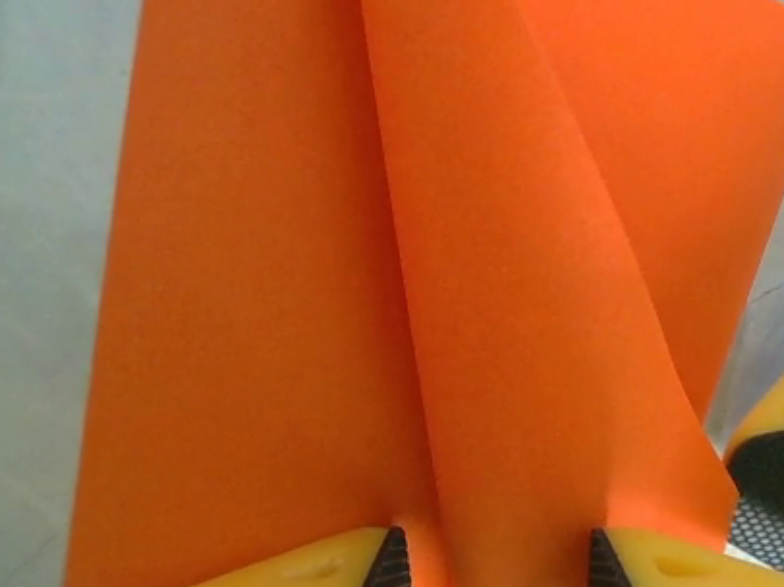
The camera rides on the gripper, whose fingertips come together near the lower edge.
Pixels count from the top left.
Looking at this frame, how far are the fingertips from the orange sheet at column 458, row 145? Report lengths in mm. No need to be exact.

About 52 mm.

